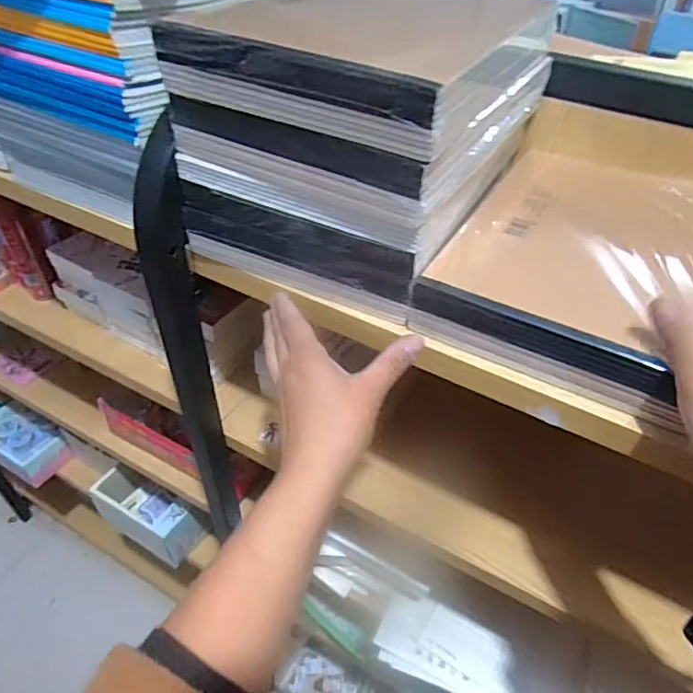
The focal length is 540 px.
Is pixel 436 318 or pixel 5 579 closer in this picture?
pixel 436 318

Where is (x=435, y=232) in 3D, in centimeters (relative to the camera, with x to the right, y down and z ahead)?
(6.6, -8.3, 40.1)

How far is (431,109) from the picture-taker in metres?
0.309

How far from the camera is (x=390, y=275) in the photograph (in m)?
0.398

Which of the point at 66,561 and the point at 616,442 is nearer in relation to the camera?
the point at 616,442

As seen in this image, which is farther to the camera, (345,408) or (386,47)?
(386,47)

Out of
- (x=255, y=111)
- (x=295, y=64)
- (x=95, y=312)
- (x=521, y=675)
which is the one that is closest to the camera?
(x=295, y=64)

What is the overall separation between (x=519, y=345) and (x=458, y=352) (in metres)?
0.044

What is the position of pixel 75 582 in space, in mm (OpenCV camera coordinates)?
(-684, 600, 1372)

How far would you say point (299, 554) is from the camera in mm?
323

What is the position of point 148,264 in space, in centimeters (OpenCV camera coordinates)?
(-16.9, -6.9, 47.6)

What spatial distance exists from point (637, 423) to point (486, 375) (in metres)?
0.105

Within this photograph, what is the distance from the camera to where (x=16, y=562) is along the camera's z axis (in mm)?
1390

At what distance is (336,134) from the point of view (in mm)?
354

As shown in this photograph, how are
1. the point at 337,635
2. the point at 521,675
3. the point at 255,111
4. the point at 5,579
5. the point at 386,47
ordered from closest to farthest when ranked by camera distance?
the point at 255,111, the point at 386,47, the point at 521,675, the point at 337,635, the point at 5,579

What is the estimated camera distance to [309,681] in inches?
44.38

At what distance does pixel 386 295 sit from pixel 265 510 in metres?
0.179

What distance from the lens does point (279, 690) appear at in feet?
3.668

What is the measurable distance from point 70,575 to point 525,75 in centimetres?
149.0

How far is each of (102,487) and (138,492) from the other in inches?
2.68

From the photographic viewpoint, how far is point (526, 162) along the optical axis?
21.36 inches

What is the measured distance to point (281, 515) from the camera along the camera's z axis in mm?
325

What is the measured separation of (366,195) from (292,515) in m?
0.211
